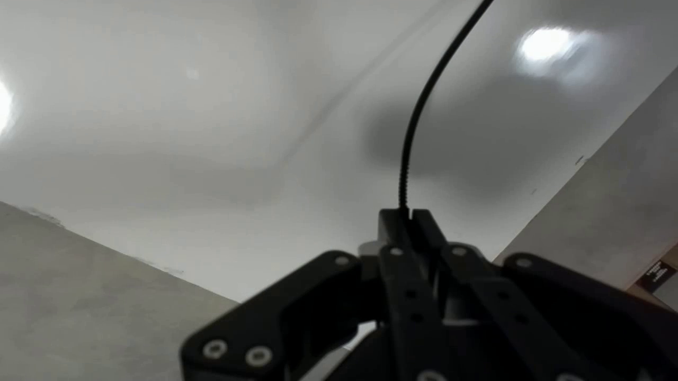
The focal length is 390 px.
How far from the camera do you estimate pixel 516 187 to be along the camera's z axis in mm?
253

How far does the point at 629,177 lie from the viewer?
0.909 feet

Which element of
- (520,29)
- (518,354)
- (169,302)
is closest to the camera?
(518,354)

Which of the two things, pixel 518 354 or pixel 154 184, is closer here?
pixel 518 354

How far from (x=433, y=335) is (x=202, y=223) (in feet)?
0.521

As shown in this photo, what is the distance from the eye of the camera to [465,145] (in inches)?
9.06

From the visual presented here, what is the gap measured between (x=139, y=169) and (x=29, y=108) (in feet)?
0.159

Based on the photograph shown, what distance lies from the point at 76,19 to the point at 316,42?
0.100m

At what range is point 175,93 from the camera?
179mm

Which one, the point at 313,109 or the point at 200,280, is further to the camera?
the point at 200,280

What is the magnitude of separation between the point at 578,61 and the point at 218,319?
0.238 m

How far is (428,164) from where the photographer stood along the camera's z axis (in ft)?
0.754

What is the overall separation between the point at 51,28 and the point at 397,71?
15.4cm

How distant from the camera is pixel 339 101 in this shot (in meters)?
0.201

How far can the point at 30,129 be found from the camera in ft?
0.556

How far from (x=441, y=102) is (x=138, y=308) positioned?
8.24 inches

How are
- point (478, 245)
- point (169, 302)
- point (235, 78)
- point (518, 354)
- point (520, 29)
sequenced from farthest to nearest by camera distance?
point (478, 245)
point (169, 302)
point (520, 29)
point (235, 78)
point (518, 354)

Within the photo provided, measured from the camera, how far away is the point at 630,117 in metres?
0.253

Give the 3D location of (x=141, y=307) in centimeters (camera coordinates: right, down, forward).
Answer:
(-11.5, 6.7, 22.5)

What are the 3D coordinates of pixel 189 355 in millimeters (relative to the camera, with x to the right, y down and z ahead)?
(-31, 34, 81)

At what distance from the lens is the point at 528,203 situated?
26.2 centimetres

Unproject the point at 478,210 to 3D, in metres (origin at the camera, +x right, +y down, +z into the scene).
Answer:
(0.090, 0.012, 0.253)

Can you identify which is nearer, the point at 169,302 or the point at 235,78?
the point at 235,78
